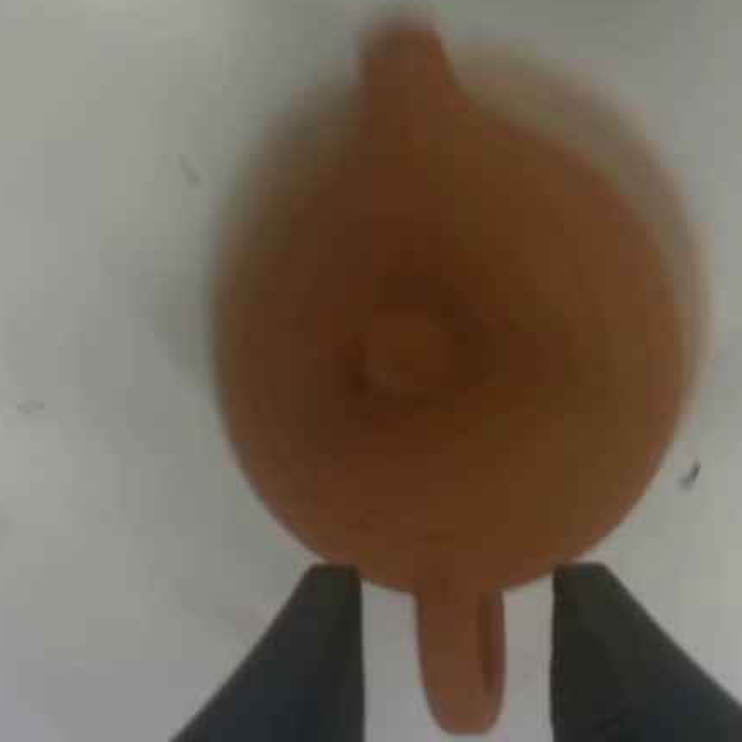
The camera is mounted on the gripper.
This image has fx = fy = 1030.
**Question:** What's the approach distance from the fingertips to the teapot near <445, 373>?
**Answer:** It's 12 cm.

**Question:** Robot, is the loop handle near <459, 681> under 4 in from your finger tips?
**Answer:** no

